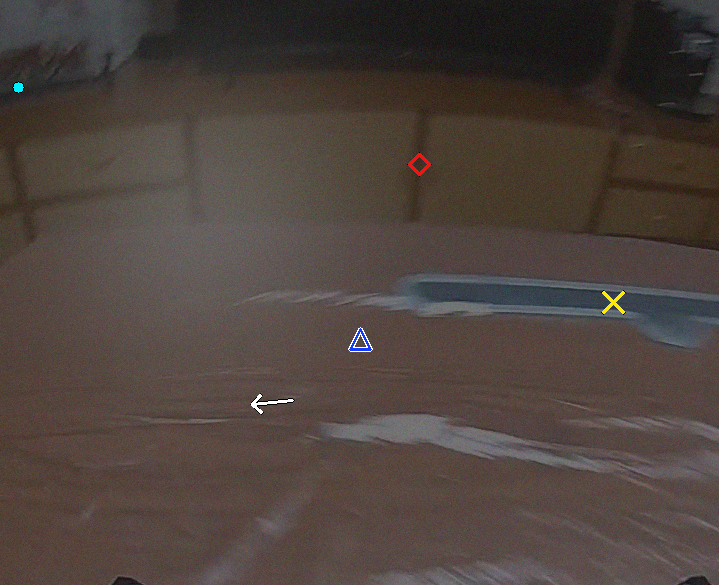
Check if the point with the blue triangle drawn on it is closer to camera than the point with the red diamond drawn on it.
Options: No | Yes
Yes
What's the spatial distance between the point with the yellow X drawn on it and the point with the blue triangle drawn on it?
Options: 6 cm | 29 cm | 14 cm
14 cm
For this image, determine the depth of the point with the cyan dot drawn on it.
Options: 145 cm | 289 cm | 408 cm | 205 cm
145 cm
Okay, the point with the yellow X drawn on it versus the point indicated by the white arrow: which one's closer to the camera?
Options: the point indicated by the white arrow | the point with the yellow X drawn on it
the point indicated by the white arrow
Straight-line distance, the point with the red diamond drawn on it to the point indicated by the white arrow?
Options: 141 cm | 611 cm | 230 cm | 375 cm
141 cm
